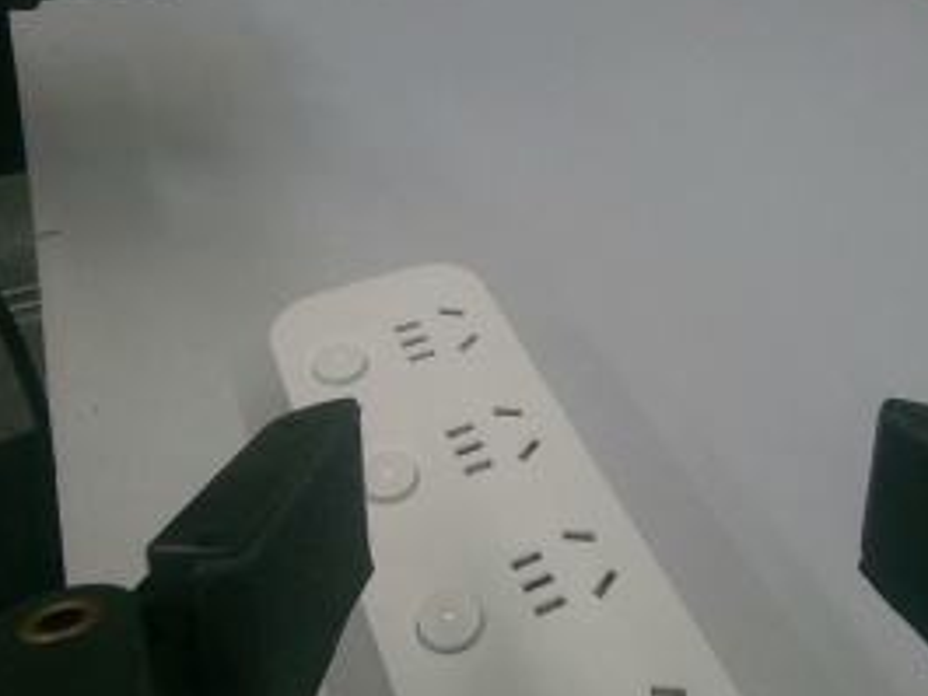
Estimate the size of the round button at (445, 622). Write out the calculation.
Real size ≈ 1.4 cm
Endpoints: (418, 622), (481, 622)
Size in pixels = 481 − 418 = 63 px
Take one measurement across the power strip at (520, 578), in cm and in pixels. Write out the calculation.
Real size ≈ 6.7 cm
Endpoints: (386, 663), (624, 514)
Size in pixels = √((624 − 386)² + (663 − 514)²) = 281 px
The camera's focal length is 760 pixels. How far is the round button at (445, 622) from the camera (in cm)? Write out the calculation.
Depth = focal length × real size / size in pixels = 760 × 1.4 / 63 = 16.9 cm
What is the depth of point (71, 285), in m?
0.28
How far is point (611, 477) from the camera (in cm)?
23.8
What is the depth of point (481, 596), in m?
0.18
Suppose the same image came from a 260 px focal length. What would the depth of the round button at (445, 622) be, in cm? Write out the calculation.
Depth = focal length × real size / size in pixels = 260 × 1.4 / 63 = 5.8 cm
